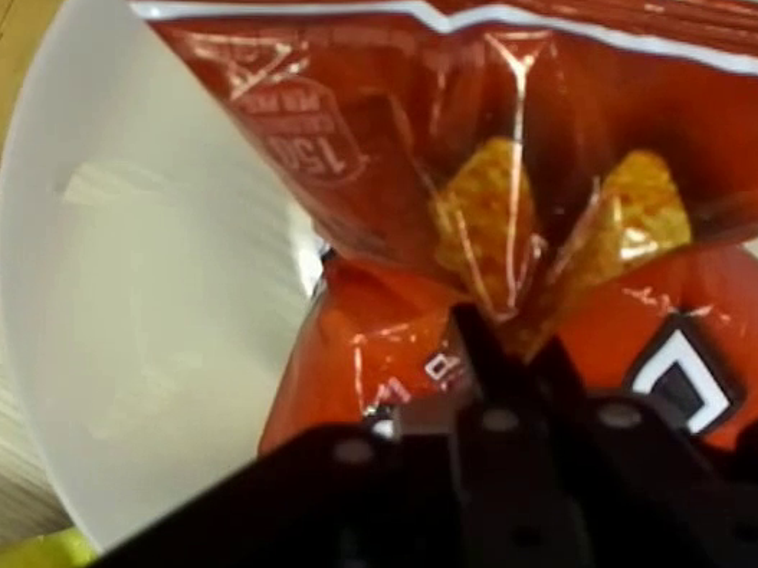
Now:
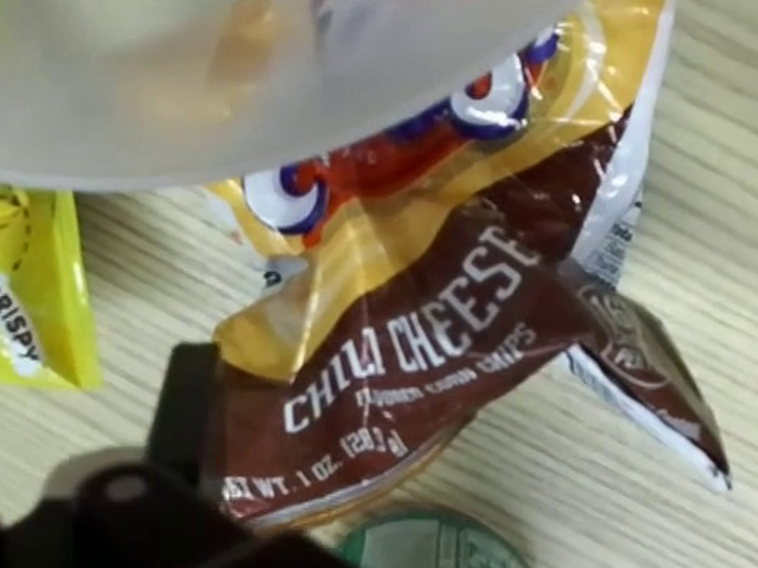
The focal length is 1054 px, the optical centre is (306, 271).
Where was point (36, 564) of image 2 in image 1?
on the gripper
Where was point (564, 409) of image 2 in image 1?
out of view
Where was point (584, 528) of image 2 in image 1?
out of view
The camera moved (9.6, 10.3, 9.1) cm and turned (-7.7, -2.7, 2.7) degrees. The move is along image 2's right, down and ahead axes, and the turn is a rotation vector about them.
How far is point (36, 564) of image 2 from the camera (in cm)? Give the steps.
Same point in image 1: it moves with the camera, so can't triangulate
Estimated depth ~ 11.2 cm
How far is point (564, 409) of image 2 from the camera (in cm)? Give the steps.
Same point in image 1: out of view, so can't triangulate
Estimated depth ~ 24.1 cm
